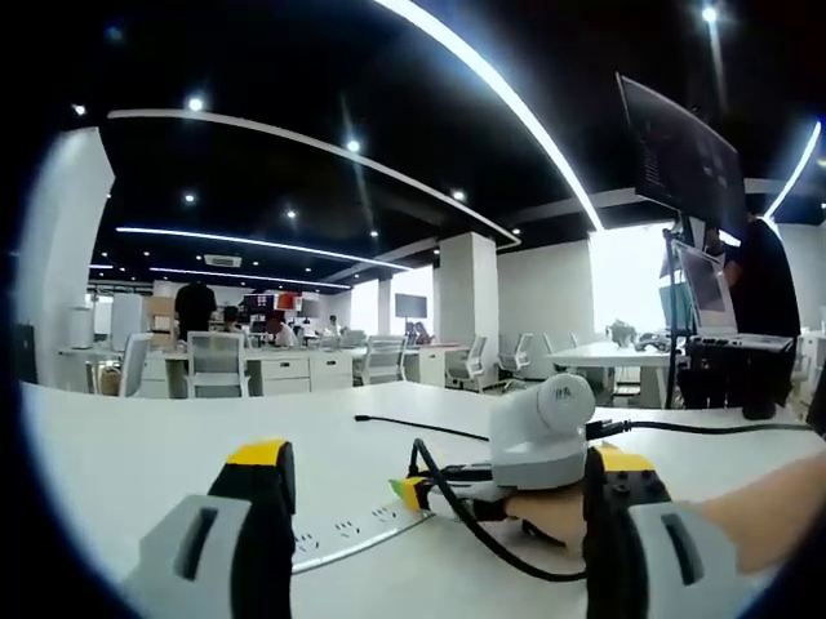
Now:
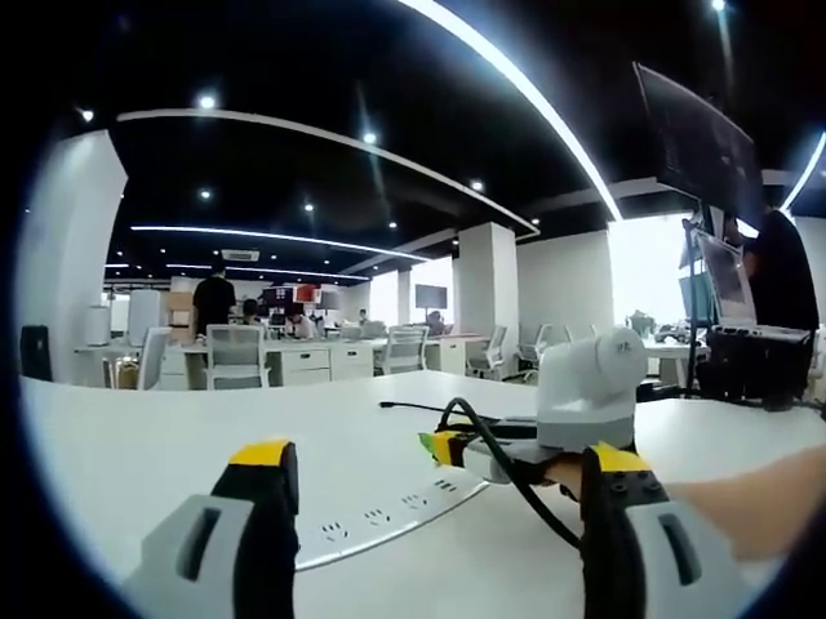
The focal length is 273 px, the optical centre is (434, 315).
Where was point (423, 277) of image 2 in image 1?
[404, 287]
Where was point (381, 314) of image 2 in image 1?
[361, 322]
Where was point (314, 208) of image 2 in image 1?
[296, 215]
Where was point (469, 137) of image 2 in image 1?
[452, 147]
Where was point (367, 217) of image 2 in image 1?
[349, 225]
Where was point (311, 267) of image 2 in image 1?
[293, 274]
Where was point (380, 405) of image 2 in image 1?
[355, 419]
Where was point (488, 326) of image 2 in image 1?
[468, 336]
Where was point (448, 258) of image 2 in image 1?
[429, 267]
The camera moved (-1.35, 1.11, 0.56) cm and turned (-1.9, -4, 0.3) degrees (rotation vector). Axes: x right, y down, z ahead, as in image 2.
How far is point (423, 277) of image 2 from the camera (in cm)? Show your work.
In image 1: (404, 287)
Lens distortion: small
Without the rotation = (404, 287) rotated by (1.9, 4, -0.3) degrees = (423, 278)
Parallax in y = 278 - 277 = 1 px, too small to triangulate
Depth by eye ≈ 679.7 cm
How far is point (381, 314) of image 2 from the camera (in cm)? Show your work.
In image 1: (361, 322)
Lens distortion: small
Without the rotation = (361, 322) rotated by (1.9, 4, -0.3) degrees = (381, 313)
Parallax in y = 313 - 314 = -1 px, too small to triangulate
Depth by eye ≈ 629.7 cm
